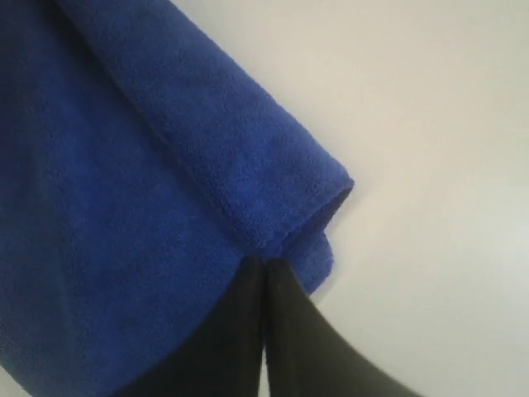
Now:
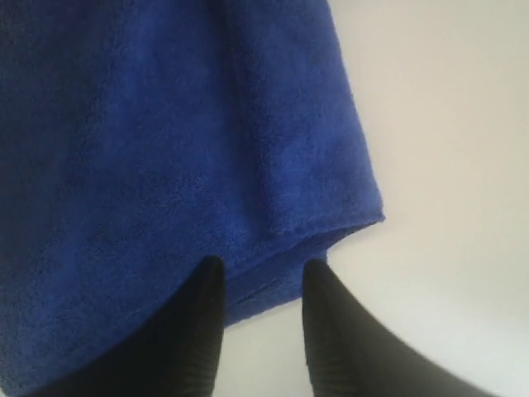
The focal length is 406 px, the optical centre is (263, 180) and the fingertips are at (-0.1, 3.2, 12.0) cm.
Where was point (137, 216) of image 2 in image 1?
[147, 292]
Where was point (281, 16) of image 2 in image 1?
[168, 73]
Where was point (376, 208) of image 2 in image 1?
[339, 178]
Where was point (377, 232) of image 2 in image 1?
[362, 195]
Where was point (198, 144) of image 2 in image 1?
[164, 209]
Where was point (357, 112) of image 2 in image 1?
[282, 107]
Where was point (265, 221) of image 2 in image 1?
[246, 242]
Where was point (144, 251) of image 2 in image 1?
[167, 317]
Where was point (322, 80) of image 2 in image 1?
[232, 101]
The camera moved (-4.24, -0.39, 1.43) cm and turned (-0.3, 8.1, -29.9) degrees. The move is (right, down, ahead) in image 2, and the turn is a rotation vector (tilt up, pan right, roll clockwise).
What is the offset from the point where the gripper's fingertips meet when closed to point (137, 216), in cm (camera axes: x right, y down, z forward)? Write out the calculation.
In image 1: (147, 292)
Lens distortion: small
Without the rotation = (147, 292) rotated by (0.3, -8.1, 29.9) degrees = (41, 204)
Shift in x = 41 − 137 = -96 px
Pixels from centre = 41 − 263 = -222 px
Depth = (focal length × move right − pixels from centre × move ahead) / shift = (406 × (-4.24) − (-222) × 1.43) / (-96) = (-1721.44 − (-317.46)) / (-96) = -1403.98 / (-96) = 14.6 cm
Right of the camera = (x − centre x) × depth / focal length = (137 − 263) × 14.6 / 406 = -4.5 cm
Down from the camera = (y − centre y) × depth / focal length = (216 − 180) × 14.6 / 406 = 1.3 cm
From the fingertips = (right, down, depth) − fingertips = (-4.5, 1.3, 14.6) − (-0.1, 3.2, 12.0) = (-4.4, -1.9, 2.6) cm
Between the fingers? no
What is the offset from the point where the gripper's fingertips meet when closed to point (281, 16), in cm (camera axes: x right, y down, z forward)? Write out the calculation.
In image 1: (168, 73)
Lens distortion: small
Without the rotation = (168, 73) rotated by (0.3, -8.1, 29.9) degrees = (178, 18)
Shift in x = 178 − 281 = -103 px
Pixels from centre = 178 − 263 = -85 px
Depth = (focal length × move right − pixels from centre × move ahead) / shift = (406 × (-4.24) − (-85) × 1.43) / (-103) = (-1721.44 − (-121.55)) / (-103) = -1599.89 / (-103) = 15.5 cm
Right of the camera = (x − centre x) × depth / focal length = (281 − 263) × 15.5 / 406 = 0.7 cm
Down from the camera = (y − centre y) × depth / focal length = (16 − 180) × 15.5 / 406 = -6.3 cm
From the fingertips = (right, down, depth) − fingertips = (0.7, -6.3, 15.5) − (-0.1, 3.2, 12.0) = (0.8, -9.5, 3.5) cm
Between the fingers? no
